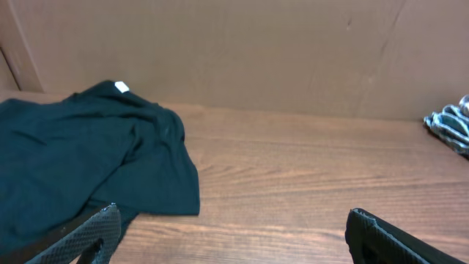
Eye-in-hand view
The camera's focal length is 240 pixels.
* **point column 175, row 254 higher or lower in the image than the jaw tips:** lower
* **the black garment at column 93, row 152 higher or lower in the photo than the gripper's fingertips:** higher
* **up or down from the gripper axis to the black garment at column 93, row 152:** down
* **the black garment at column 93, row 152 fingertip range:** 0.334 metres
